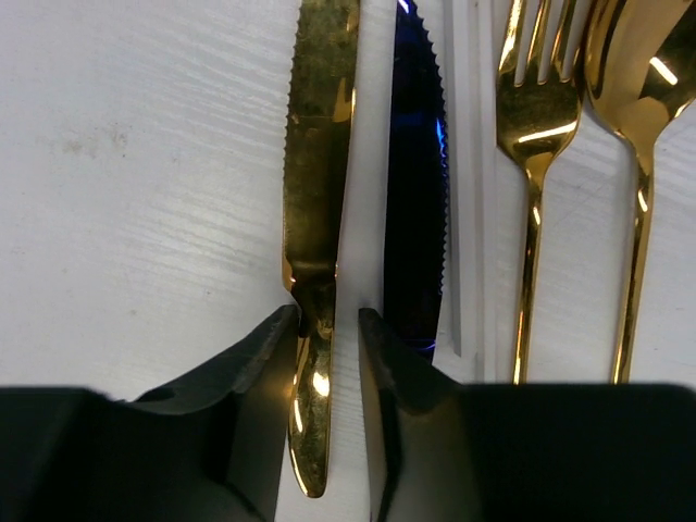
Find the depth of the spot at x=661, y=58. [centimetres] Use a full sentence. The spot at x=661, y=58 appears at a camera distance of 10.0 centimetres.
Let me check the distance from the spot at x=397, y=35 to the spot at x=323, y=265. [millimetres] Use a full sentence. The actual distance between the spot at x=397, y=35 and the spot at x=323, y=265 is close to 70 millimetres.
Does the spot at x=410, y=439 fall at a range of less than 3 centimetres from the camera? no
